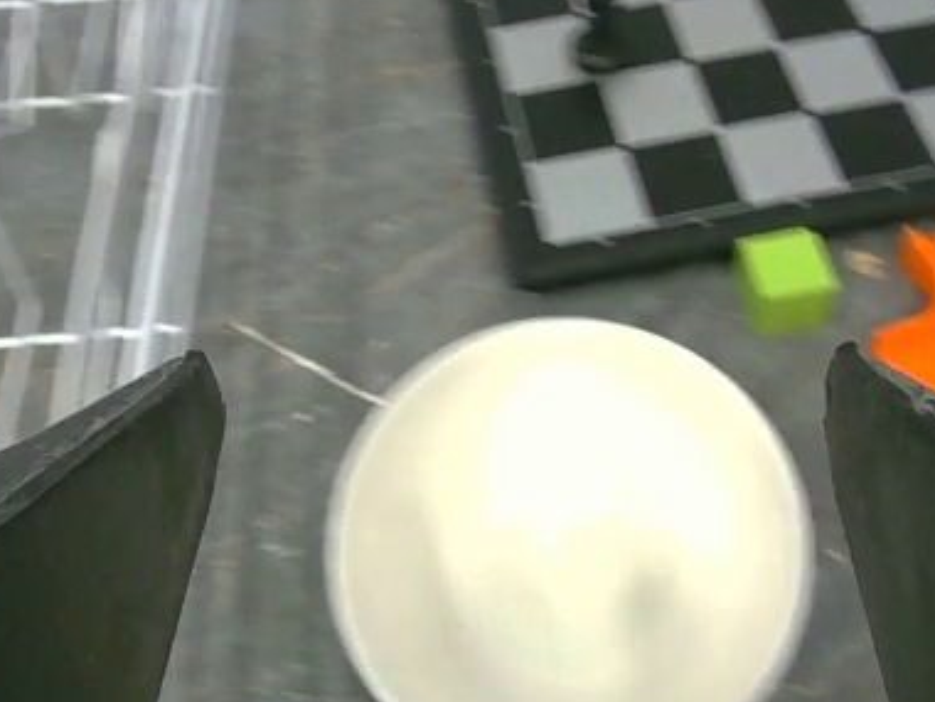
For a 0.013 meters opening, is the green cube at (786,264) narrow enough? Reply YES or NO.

NO.

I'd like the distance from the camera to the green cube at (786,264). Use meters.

0.351 meters, roughly.

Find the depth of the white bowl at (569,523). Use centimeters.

Maybe 29.4 centimeters.

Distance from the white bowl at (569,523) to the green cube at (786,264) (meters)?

Close to 0.117 meters.

